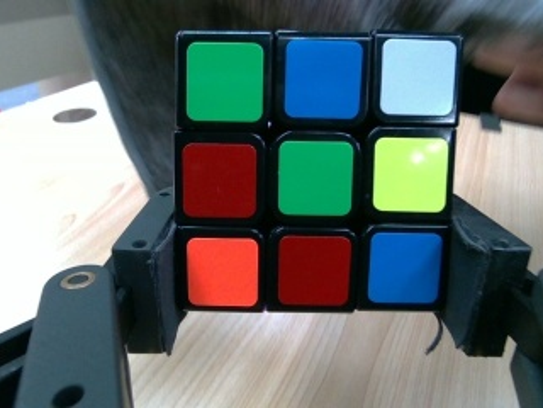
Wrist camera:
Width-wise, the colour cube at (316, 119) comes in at 60 millimeters.
